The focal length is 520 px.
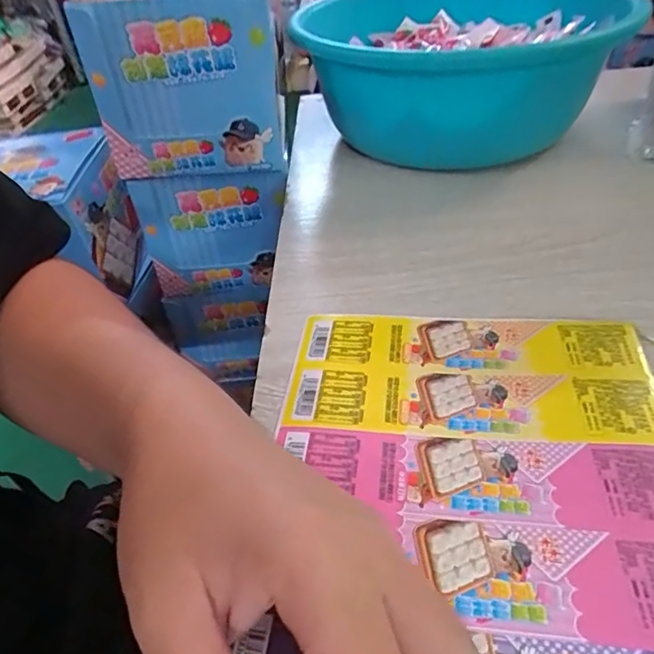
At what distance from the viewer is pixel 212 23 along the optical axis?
38.6 cm

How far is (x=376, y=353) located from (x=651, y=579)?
152mm

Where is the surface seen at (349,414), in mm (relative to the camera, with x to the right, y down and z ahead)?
(11, 43, 253)

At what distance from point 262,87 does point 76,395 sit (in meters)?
0.292

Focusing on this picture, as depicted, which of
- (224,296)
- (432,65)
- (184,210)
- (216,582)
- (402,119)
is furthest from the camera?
(224,296)

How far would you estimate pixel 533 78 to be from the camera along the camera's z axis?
13.65 inches

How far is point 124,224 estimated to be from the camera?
1.802 feet

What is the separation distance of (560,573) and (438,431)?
7.5cm

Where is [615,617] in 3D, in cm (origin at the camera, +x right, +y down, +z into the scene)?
(9.7, 9.8, 17.4)

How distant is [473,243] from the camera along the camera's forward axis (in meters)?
0.355

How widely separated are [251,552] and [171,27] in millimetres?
388

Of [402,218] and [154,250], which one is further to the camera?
[154,250]

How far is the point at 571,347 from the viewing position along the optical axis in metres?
0.265

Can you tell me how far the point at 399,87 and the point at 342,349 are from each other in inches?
7.95

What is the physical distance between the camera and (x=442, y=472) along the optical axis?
226 millimetres

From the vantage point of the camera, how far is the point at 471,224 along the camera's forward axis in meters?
0.377

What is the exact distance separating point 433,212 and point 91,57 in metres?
0.283

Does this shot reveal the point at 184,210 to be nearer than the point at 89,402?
No

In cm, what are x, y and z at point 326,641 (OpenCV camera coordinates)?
(0.0, 7.1, 11.7)

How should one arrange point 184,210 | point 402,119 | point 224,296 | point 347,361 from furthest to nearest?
point 224,296, point 184,210, point 402,119, point 347,361

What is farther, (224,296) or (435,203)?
(224,296)

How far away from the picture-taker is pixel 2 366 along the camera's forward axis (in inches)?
11.18

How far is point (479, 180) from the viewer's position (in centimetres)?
42.1
